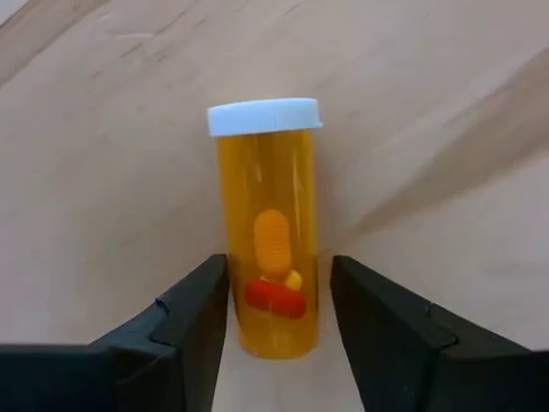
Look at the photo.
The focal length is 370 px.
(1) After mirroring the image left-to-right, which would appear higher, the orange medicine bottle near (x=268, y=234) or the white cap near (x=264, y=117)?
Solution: the white cap
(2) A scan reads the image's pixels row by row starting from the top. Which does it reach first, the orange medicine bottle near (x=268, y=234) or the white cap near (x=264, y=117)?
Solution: the white cap
